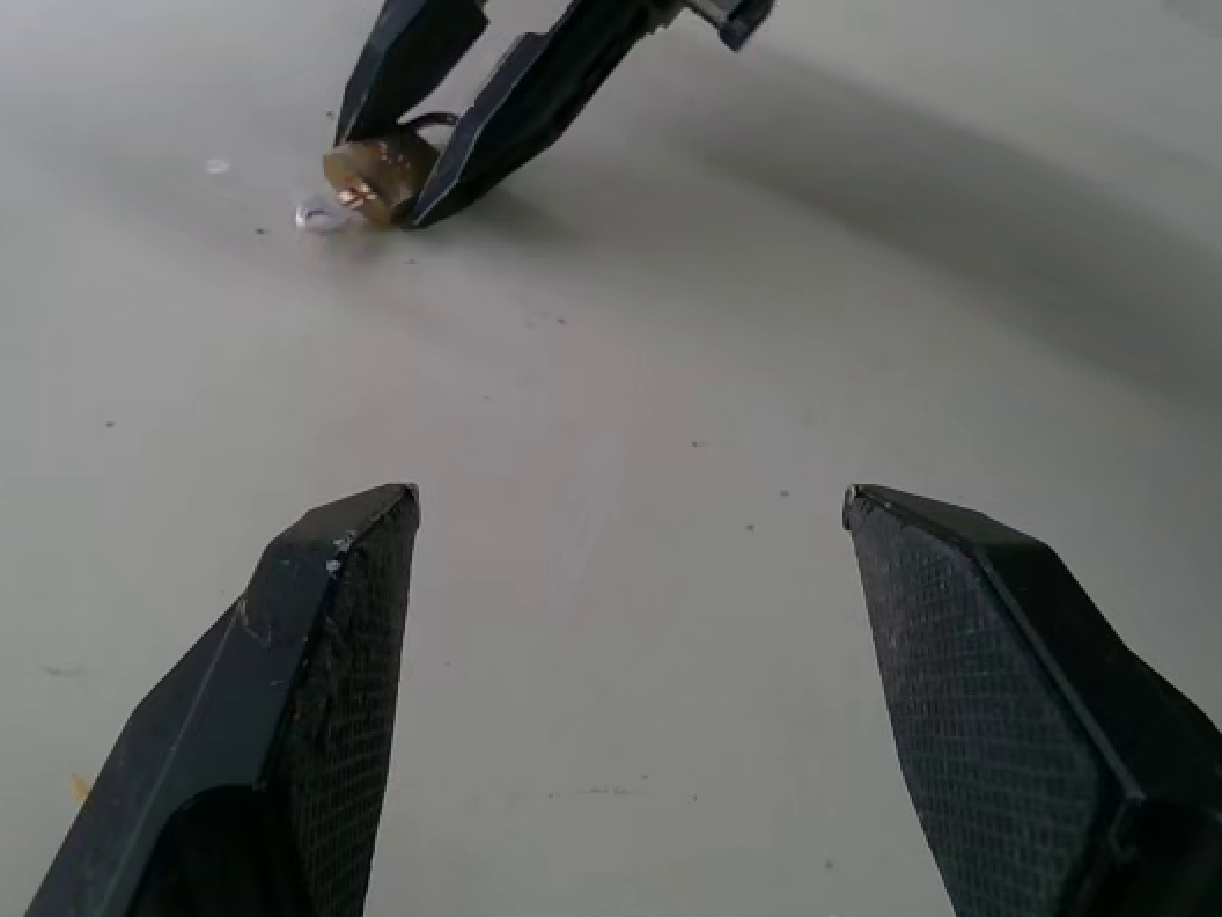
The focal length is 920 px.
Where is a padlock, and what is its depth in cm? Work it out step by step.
Position in the image: (376, 174)
Edges: (341, 146), (417, 191)
Size in pixels = √((417 - 341)² + (191 - 146)²) = 88 px
True size ≈ 2.3 cm
Depth = focal length × true size / size in pixels = 920 × 2.3 / 88 = 24.0 cm
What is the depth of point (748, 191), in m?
0.256
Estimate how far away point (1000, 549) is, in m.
0.077
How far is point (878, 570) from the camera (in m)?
0.095
